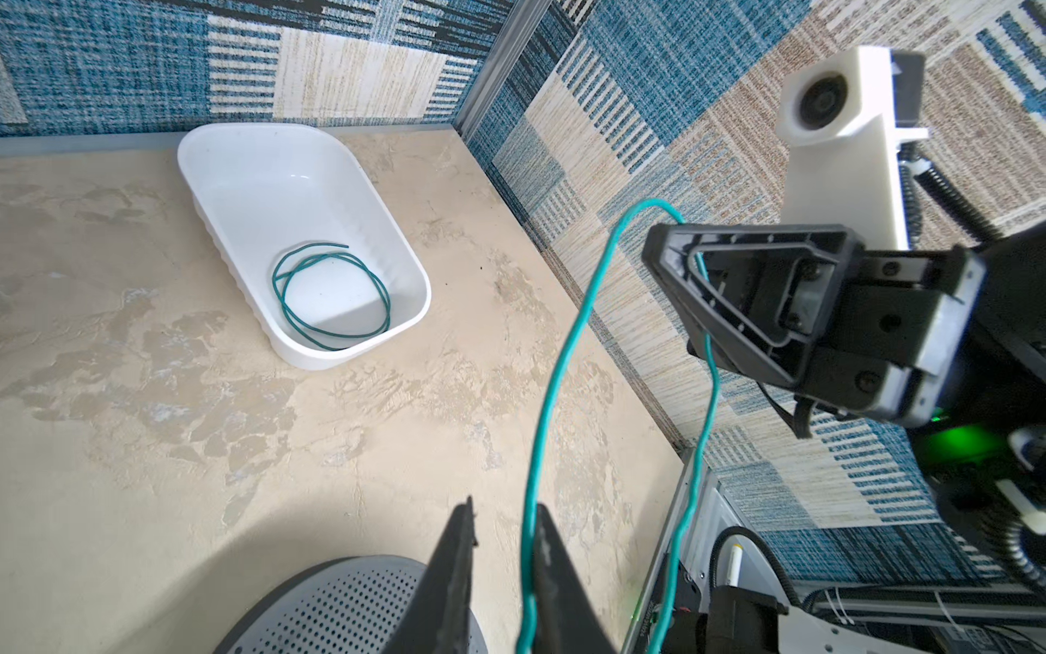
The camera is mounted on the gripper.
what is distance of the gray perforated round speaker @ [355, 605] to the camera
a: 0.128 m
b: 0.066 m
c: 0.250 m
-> c
